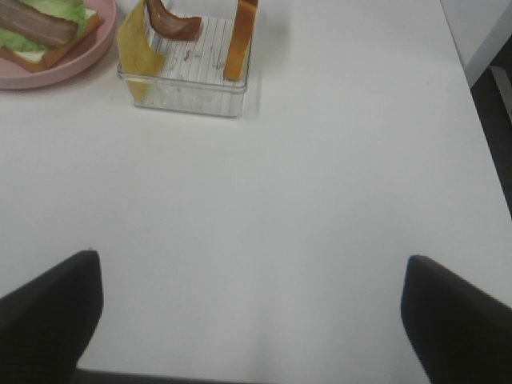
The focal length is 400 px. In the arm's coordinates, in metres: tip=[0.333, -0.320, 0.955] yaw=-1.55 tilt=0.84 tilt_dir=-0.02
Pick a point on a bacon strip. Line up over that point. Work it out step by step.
Bacon strip: pixel (52, 31)
Spot straight below the gripper: (234, 345)
Error right in the picture ≈ -0.208 m
Error up in the picture ≈ 0.320 m
Picture right, in the arm's axes = (cos(yaw), sin(yaw)) = (cos(-1.55), sin(-1.55)) = (0.021, -1.000)
Picture up, in the arm's axes = (-sin(yaw), cos(yaw)) = (1.000, 0.021)
Move = error right × picture right + error up × picture up = -0.208 × (0.021, -1.000) + 0.320 × (1.000, 0.021) = (0.316, 0.215) m
New position = tip + move = (0.333, -0.320) + (0.316, 0.215) = (0.649, -0.105) m
Distance to move = √(0.316² + 0.215²) = 0.382 m
Already lined up (within 0.02 m)? 0.382 ≥ 0.02, so no
